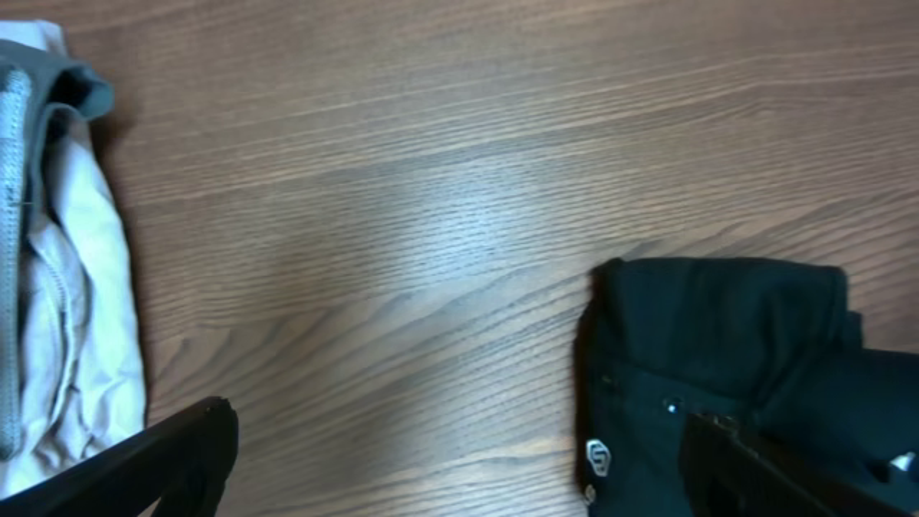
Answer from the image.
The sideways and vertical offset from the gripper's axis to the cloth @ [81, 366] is 21.7 centimetres left and 9.9 centimetres down.
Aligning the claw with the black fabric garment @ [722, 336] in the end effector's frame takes 17.1 centimetres right and 10.7 centimetres down.
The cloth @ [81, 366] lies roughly 27.6 centimetres from the fingertips.
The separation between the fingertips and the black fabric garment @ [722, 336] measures 27.0 centimetres.
